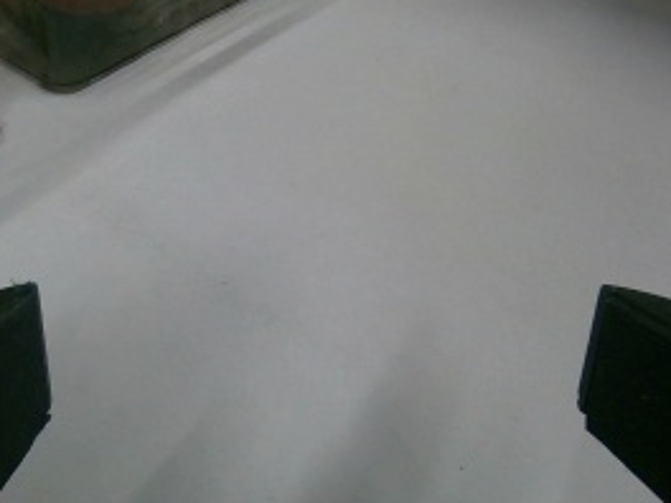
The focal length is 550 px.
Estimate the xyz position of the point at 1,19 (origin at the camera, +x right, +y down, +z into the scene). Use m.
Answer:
(-0.122, -0.085, 0.188)

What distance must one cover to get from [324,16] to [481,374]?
0.203 meters

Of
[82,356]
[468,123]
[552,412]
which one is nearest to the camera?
[82,356]

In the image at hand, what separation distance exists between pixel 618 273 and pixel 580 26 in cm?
19.9

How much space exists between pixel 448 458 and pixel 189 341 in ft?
0.246

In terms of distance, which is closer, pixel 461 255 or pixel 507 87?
pixel 461 255

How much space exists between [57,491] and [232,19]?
0.733 feet

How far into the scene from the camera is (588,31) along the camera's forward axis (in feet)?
1.121

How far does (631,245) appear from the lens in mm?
222

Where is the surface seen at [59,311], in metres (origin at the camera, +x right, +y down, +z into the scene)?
(-0.076, 0.016, 0.143)

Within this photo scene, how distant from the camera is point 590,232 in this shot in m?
0.221

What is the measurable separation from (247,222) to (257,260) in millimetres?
17

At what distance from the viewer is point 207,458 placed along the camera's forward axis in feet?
0.422

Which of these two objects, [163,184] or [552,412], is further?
[163,184]

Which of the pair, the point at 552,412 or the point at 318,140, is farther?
the point at 318,140

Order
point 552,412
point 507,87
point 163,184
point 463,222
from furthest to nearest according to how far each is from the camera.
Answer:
point 507,87
point 463,222
point 163,184
point 552,412

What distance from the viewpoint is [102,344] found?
0.140m

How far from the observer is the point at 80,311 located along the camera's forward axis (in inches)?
5.71

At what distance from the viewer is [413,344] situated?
166 mm

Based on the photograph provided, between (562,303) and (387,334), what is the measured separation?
0.065 m

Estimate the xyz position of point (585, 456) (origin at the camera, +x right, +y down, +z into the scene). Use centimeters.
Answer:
(6.7, 5.6, 15.7)

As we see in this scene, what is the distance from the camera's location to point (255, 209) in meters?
0.186

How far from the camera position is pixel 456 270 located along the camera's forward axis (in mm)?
191
